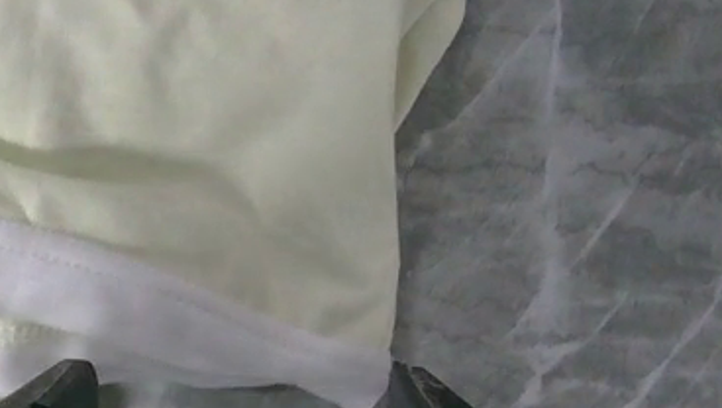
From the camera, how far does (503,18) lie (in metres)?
0.157

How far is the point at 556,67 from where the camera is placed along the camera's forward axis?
15.7cm

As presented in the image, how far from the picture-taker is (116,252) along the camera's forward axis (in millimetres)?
142

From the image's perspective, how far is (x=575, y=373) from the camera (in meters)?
0.163

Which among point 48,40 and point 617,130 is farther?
point 617,130

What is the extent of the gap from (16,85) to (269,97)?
0.137 ft

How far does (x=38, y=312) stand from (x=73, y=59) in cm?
4.3

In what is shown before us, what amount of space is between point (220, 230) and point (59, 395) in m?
0.039

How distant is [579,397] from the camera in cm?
16.3

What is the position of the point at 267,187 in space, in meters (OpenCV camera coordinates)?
(-0.017, -0.003, 0.148)

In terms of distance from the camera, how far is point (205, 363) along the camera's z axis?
0.150 m

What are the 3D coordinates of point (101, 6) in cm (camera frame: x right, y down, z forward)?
(-4.3, -3.2, 13.8)

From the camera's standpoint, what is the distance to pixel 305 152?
148 millimetres

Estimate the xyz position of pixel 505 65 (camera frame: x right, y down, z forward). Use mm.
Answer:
(25, -24, 157)

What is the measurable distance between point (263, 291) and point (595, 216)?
0.062 m

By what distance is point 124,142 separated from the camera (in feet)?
0.466

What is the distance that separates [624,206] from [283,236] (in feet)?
0.203

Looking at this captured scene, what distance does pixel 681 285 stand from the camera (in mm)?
160

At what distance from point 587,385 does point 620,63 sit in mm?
59

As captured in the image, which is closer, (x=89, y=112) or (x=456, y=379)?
(x=89, y=112)

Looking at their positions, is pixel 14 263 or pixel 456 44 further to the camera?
pixel 456 44
